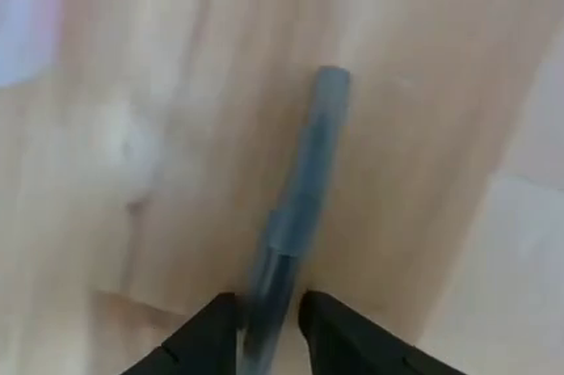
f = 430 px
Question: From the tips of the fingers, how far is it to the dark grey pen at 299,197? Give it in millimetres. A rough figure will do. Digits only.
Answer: 33

